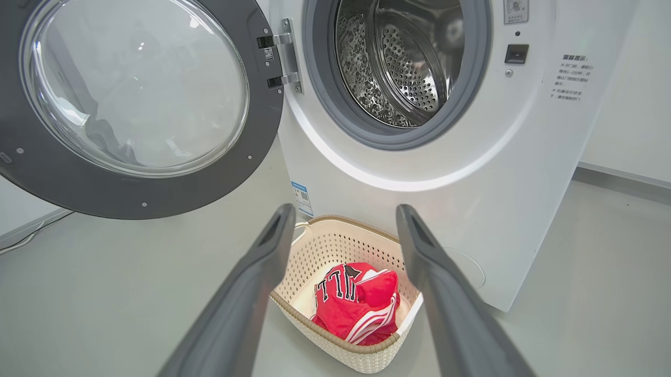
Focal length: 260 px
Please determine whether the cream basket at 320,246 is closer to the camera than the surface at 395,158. Nope
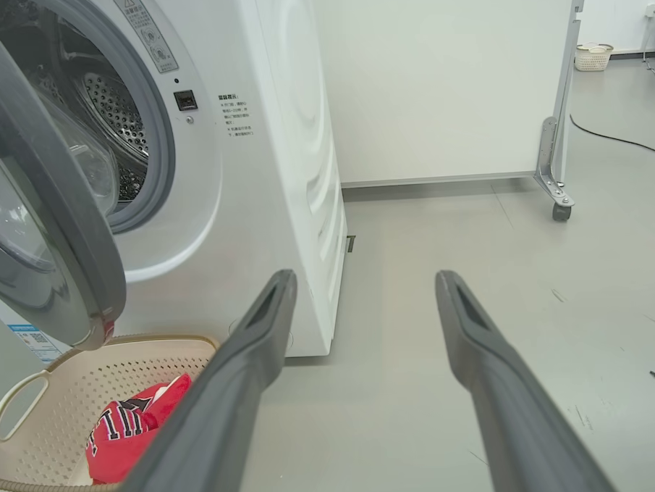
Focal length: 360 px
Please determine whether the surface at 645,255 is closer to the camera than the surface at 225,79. Nope
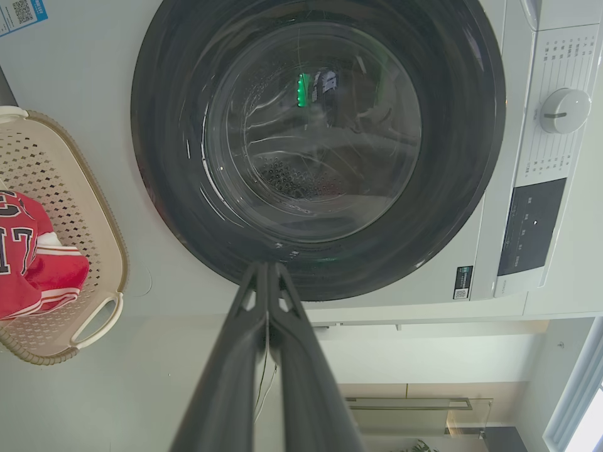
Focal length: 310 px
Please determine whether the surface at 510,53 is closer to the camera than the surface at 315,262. Yep
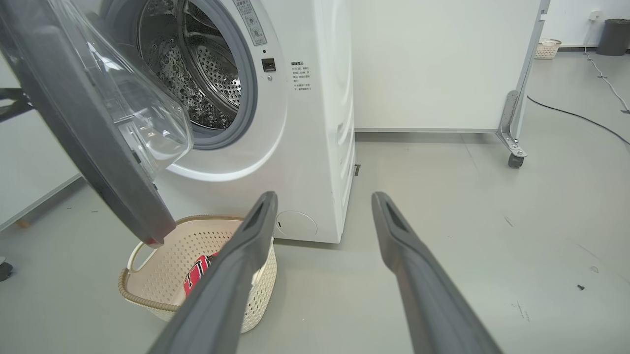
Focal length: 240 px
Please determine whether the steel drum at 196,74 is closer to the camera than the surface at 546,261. Nope
